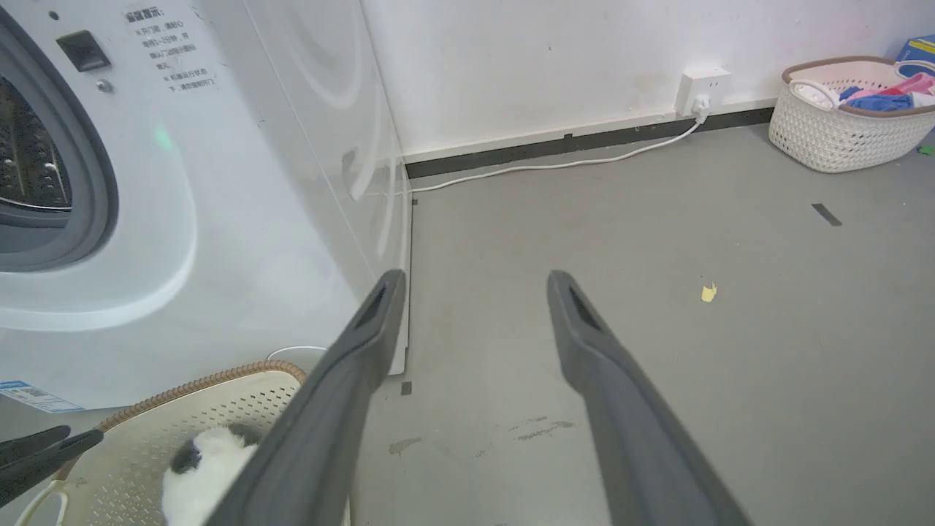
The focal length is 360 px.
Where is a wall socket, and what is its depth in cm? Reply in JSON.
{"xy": [705, 81], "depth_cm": 75.7}
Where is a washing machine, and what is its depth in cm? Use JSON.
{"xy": [206, 209], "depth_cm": 28.6}
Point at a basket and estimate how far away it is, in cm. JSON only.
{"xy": [838, 137], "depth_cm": 66.0}
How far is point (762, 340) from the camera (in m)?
0.517
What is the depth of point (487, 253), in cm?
70.8
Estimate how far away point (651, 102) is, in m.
0.815
